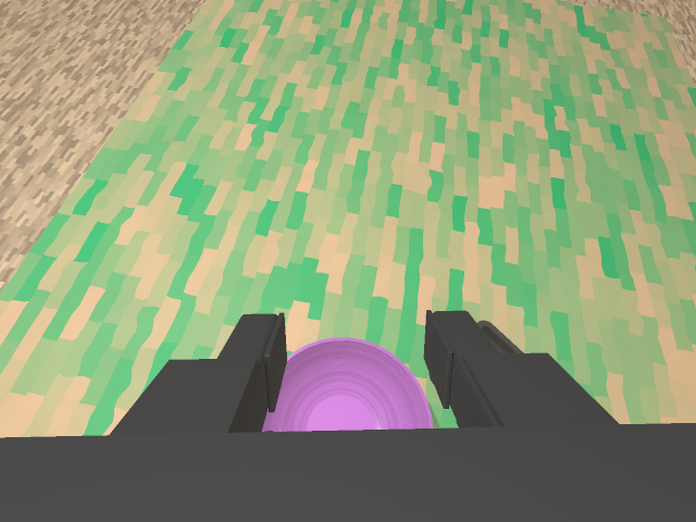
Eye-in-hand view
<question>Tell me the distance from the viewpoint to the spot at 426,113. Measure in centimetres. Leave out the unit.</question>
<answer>56.2</answer>
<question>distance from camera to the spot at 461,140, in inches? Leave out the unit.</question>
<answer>21.2</answer>
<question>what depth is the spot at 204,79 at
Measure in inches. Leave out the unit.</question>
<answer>22.5</answer>
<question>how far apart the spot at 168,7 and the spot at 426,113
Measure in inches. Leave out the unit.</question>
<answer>71.2</answer>
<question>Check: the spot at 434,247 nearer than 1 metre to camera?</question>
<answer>Yes</answer>
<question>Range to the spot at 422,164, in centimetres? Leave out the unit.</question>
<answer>51.1</answer>
